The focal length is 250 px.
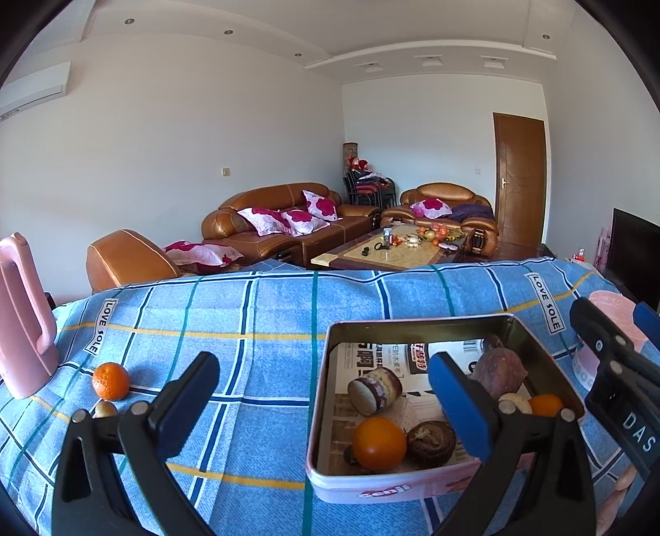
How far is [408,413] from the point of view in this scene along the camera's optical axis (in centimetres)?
18.0

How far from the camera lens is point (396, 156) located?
3.761 metres

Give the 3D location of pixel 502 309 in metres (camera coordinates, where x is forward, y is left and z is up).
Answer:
(0.256, -0.224, -0.034)

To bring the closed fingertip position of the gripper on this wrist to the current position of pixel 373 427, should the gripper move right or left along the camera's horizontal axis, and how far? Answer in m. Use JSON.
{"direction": "right", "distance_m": 0.034}

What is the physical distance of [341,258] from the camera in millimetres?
1534

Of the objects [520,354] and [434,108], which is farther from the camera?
[434,108]

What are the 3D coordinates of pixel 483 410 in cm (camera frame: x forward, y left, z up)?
(6.3, -5.3, -4.3)

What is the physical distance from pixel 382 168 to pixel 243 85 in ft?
8.672

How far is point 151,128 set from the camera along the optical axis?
1.592m

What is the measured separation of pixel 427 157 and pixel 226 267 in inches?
144.36

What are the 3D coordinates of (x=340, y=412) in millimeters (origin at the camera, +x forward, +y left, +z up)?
(190, -15, -108)

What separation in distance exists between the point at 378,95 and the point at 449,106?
1.254 metres

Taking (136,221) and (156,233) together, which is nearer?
(136,221)

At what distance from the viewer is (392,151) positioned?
3753 mm

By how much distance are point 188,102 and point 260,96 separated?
3.400 ft

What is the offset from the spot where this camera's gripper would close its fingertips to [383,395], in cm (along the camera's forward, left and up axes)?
(3.7, -4.4, -4.8)

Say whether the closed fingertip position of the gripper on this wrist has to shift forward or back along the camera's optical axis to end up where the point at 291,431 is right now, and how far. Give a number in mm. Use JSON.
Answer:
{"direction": "forward", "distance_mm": 46}

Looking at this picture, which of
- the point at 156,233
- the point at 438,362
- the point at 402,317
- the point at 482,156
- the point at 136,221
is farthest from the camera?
the point at 482,156

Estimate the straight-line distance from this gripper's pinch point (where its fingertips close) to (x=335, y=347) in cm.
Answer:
12.1

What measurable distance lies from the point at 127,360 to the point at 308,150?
3.775 meters

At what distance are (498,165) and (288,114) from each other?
10.707 feet

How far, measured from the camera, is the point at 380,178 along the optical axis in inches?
145.11

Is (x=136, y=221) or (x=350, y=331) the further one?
(x=136, y=221)

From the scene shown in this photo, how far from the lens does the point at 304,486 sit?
13.1 cm

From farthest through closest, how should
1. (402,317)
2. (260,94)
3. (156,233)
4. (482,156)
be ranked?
(482,156)
(260,94)
(156,233)
(402,317)

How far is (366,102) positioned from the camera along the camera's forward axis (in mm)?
3620

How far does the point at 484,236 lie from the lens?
8.353 feet
